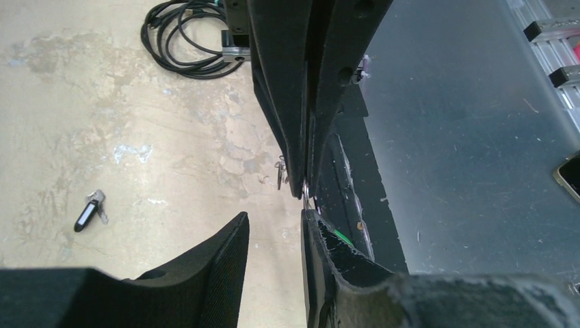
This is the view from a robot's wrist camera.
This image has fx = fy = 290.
Weighing the spot at pixel 16,178 against the spot at pixel 442,27 for camera distance, the nearer is the spot at pixel 16,178.
Weighing the spot at pixel 436,260 against the spot at pixel 83,282 for camera distance, the nearer is the spot at pixel 83,282.
Weighing the spot at pixel 372,132 against the spot at pixel 262,279 for camera distance, the nearer is the spot at pixel 262,279.
By my estimate, the spot at pixel 187,167 is 45 centimetres from the camera.
Measured point to point, the spot at pixel 16,178 and the spot at pixel 436,260 are 63 centimetres apart.
